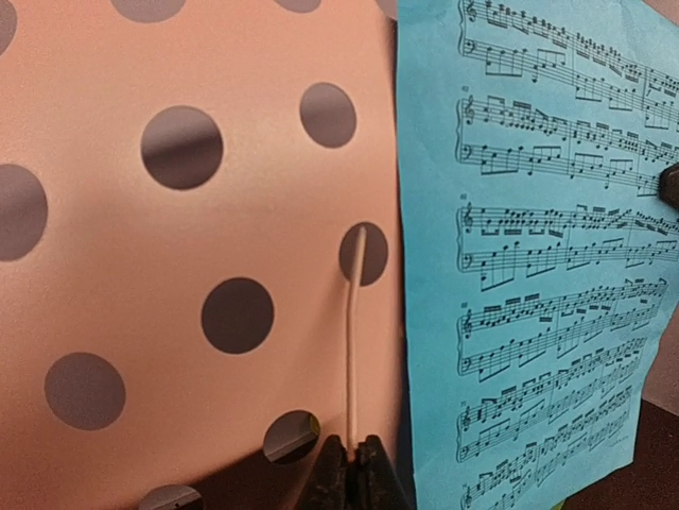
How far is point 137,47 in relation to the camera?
0.061 m

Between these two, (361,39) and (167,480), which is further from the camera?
(361,39)

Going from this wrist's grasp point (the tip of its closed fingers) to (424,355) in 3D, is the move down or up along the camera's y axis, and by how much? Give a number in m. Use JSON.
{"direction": "up", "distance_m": 0.022}

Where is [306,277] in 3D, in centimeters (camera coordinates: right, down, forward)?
(-1.2, 0.3, 9.6)

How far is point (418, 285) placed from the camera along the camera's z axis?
0.388 ft

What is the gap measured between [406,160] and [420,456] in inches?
4.10

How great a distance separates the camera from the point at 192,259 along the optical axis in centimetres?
7.6

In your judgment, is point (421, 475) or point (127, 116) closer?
point (127, 116)

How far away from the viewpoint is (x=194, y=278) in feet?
0.253

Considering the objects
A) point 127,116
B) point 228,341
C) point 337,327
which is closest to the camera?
point 127,116

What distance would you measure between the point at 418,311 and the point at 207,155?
82 millimetres

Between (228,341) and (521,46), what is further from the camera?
(521,46)

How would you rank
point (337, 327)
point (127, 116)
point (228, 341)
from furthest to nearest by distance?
point (337, 327), point (228, 341), point (127, 116)

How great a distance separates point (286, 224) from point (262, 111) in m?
0.030

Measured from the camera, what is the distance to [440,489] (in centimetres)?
12.0

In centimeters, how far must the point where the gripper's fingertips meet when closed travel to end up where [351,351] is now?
3.0

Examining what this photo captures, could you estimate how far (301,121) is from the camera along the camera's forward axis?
90 millimetres

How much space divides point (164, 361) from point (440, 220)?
94 mm

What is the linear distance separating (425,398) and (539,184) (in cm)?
9.3

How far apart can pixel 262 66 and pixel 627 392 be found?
271 mm

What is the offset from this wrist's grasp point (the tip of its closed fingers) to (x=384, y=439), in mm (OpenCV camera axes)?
(12, 11, 29)

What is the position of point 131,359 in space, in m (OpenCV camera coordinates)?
(-0.049, 0.021, 0.069)

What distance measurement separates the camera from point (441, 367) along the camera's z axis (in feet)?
0.395

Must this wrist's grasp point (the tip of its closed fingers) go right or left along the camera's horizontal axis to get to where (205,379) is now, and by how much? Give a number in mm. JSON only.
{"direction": "left", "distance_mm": 37}

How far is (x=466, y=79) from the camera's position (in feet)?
0.360

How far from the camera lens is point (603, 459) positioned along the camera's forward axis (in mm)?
174

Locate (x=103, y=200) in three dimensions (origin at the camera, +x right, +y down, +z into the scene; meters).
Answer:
(-0.052, -0.014, 0.062)
